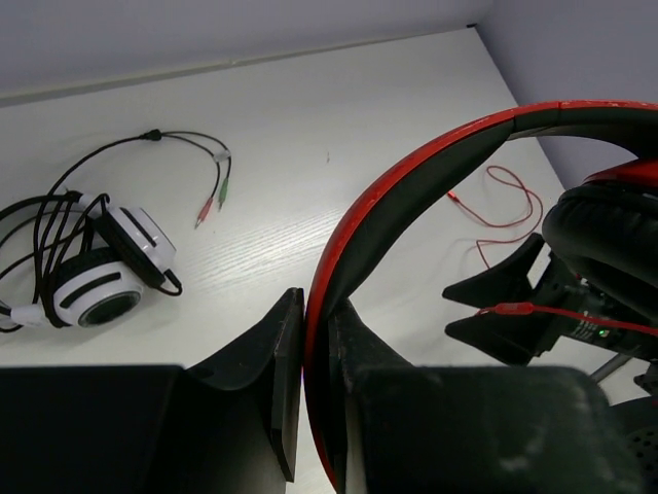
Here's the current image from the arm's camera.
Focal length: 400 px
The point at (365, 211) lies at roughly 4.6 inches from the camera.
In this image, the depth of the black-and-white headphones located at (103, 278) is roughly 16.0 inches.
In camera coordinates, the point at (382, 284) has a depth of 24.0 inches.
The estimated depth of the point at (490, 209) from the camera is 28.2 inches.
